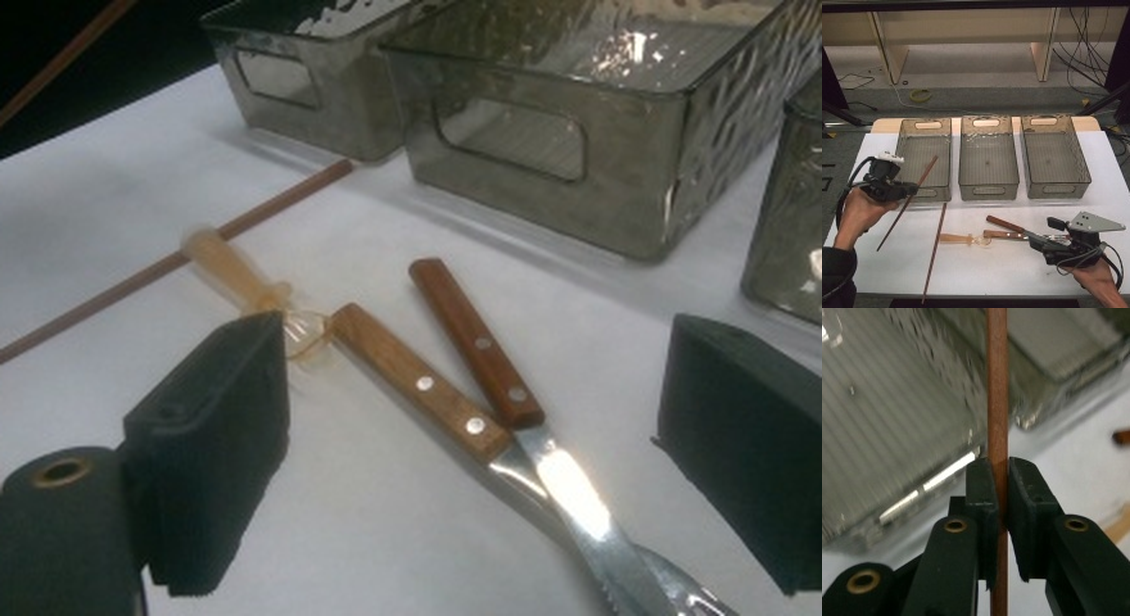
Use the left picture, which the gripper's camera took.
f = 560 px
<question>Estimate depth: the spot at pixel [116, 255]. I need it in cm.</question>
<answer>32.6</answer>
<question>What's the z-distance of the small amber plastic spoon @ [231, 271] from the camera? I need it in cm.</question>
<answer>27.8</answer>
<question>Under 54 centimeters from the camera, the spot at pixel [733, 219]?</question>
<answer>yes</answer>
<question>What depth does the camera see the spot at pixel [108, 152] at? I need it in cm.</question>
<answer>43.2</answer>
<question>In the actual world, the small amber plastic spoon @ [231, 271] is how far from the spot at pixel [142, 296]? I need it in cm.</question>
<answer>5.4</answer>
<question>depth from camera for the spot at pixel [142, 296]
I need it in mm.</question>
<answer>291</answer>
